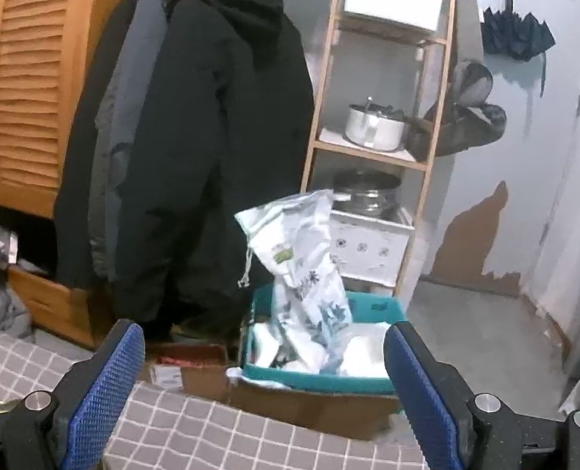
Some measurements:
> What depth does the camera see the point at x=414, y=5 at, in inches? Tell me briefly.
The point at x=414, y=5 sits 25.8 in from the camera.
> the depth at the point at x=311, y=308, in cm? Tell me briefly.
The depth of the point at x=311, y=308 is 70.5 cm.
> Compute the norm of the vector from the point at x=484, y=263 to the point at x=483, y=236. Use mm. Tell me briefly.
The point at x=484, y=263 and the point at x=483, y=236 are 157 mm apart.
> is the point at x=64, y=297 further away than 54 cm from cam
Yes
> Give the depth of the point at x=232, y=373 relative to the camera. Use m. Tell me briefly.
From the viewpoint of this photo, the point at x=232, y=373 is 0.657 m away.
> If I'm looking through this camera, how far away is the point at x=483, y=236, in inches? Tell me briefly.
From where the picture was taken, the point at x=483, y=236 is about 66.2 in away.
